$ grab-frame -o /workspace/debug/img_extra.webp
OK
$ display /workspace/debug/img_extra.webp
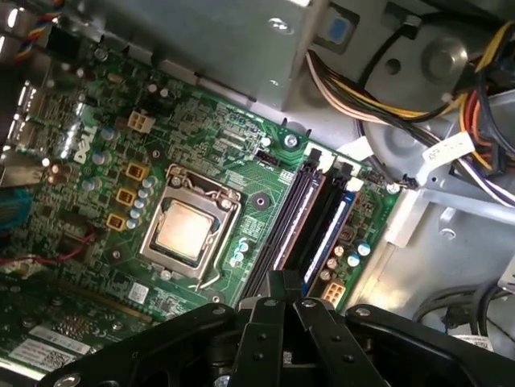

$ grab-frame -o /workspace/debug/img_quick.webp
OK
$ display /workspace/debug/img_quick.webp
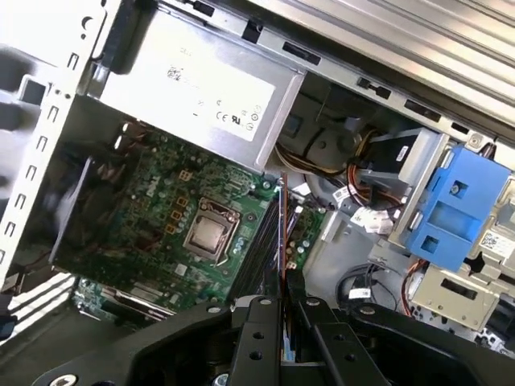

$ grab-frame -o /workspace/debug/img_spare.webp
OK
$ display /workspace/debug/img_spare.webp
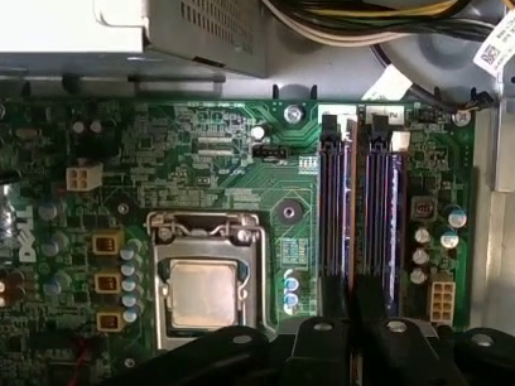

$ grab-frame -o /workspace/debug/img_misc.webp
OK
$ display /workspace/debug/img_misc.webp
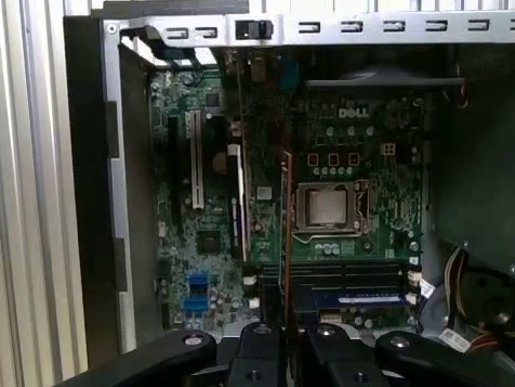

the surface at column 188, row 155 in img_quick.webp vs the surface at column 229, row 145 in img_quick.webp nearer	the surface at column 229, row 145 in img_quick.webp
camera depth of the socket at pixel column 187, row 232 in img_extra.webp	0.21 metres
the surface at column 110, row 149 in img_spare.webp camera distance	0.23 metres
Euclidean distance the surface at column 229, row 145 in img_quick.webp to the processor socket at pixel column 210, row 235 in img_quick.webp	0.17 metres
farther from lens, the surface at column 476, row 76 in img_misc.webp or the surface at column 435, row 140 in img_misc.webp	the surface at column 435, row 140 in img_misc.webp
